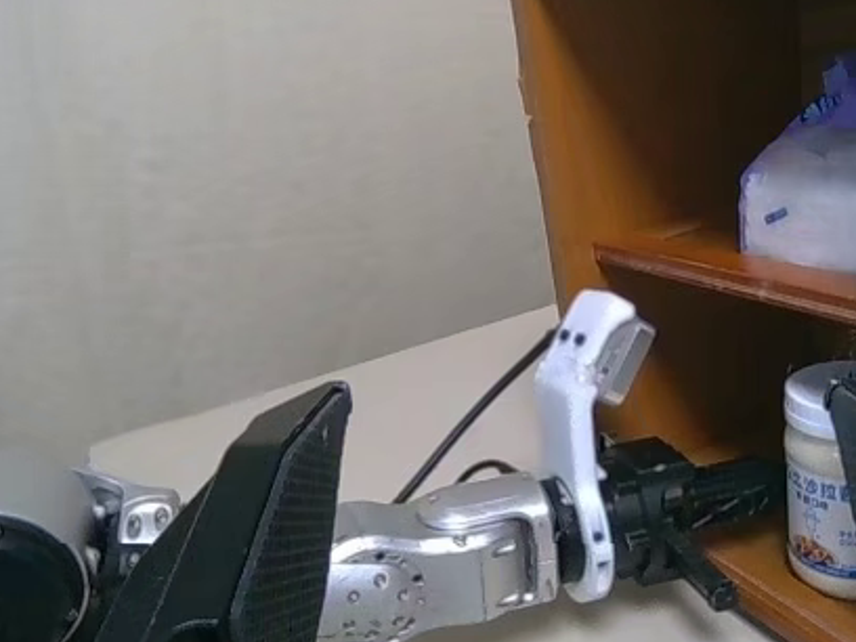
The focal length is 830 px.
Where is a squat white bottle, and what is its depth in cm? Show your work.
Pixel: (823, 540)
Edges: (826, 364), (826, 592)
Apparent size = 592 - 364 = 228 px
Real size ~ 9.5 cm
Distance from the camera = focal length * real size / apparent size = 830 * 9.5 / 228 = 34.6 cm
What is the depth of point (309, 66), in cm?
86.3
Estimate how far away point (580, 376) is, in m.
0.34
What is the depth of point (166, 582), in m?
0.07
